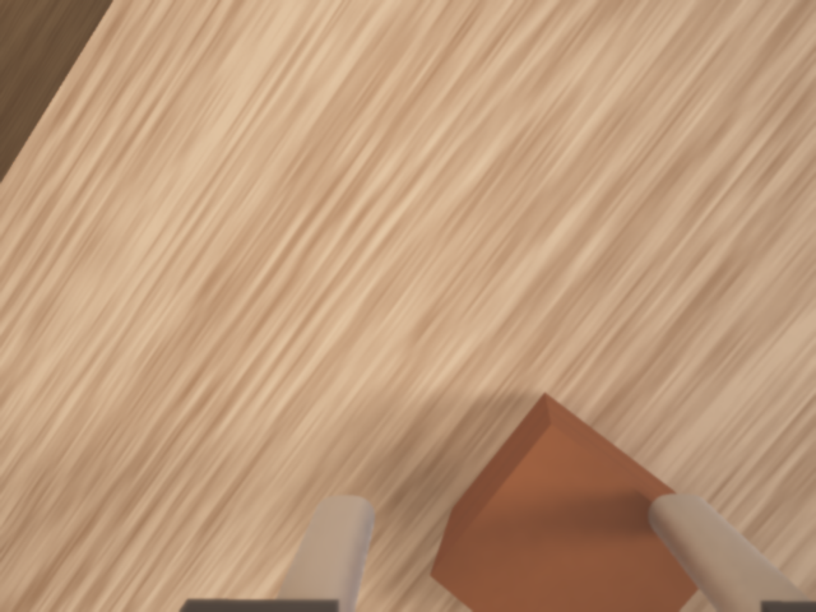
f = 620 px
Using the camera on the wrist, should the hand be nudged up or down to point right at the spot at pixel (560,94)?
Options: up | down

up

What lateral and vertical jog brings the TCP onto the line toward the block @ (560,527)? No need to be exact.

13 millimeters to the right, 5 millimeters down

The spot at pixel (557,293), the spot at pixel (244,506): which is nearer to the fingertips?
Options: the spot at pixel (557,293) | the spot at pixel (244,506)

the spot at pixel (557,293)

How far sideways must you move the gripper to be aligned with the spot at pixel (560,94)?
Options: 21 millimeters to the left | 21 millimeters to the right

21 millimeters to the right

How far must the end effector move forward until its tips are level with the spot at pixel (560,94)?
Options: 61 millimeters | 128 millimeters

61 millimeters

